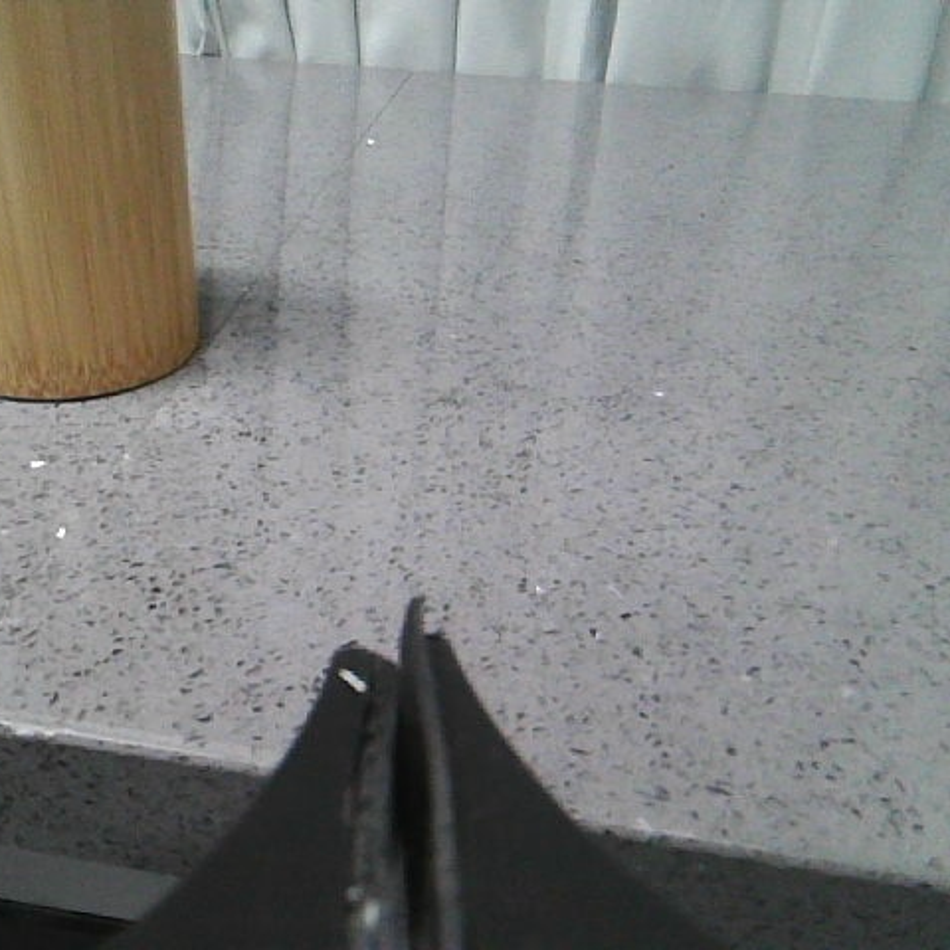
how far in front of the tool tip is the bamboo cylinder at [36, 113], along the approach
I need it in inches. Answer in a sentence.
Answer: The gripper's remaining advance to be level with the bamboo cylinder at [36, 113] is 6.5 in.
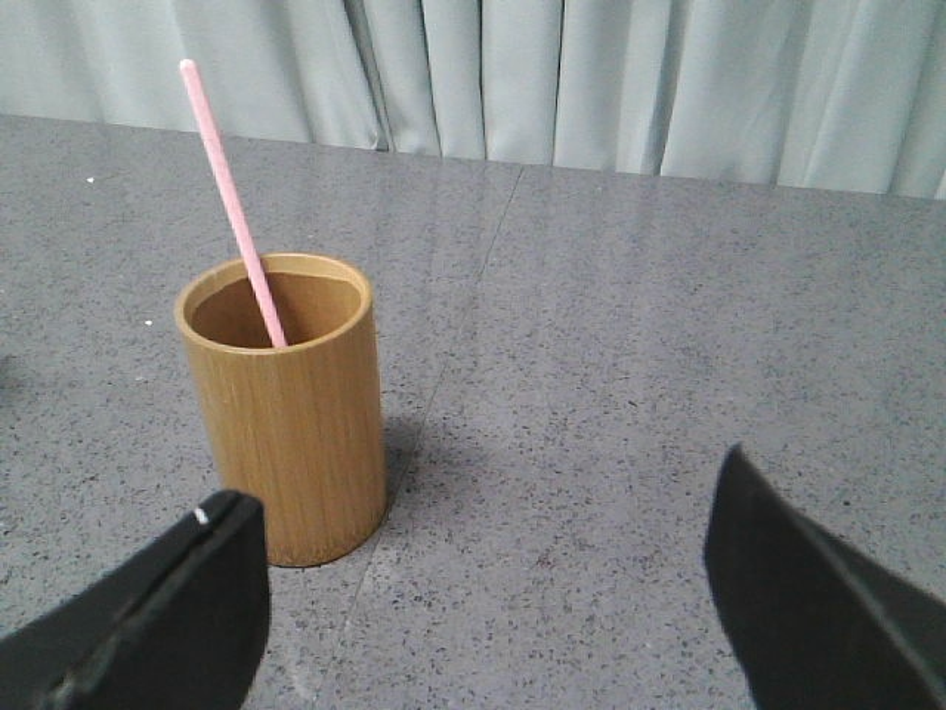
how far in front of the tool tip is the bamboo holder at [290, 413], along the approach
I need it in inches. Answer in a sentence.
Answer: The gripper's remaining advance to be level with the bamboo holder at [290, 413] is 6.8 in.
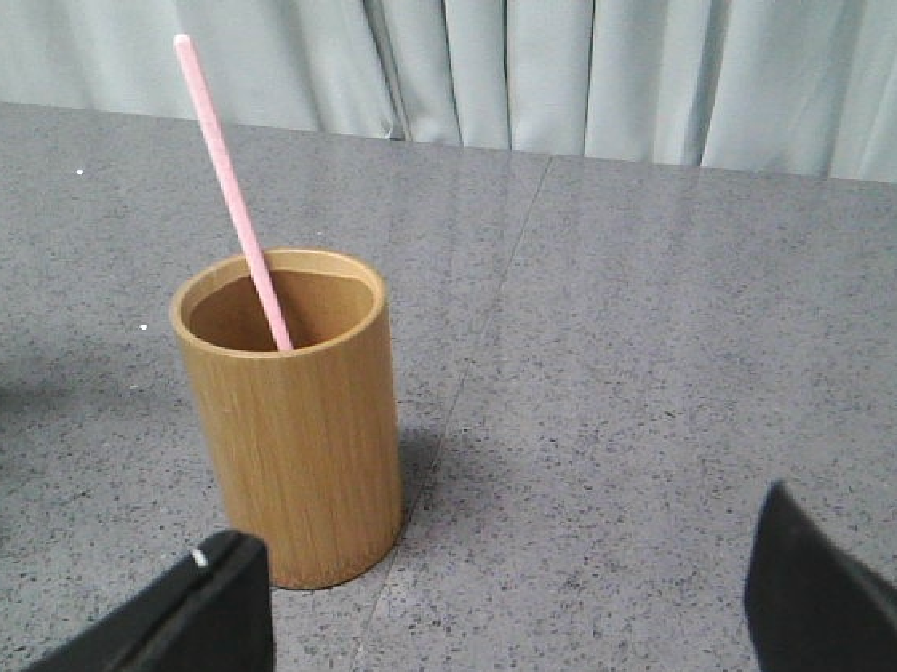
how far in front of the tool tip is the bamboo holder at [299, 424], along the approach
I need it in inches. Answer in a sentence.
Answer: The gripper's remaining advance to be level with the bamboo holder at [299, 424] is 6.9 in.
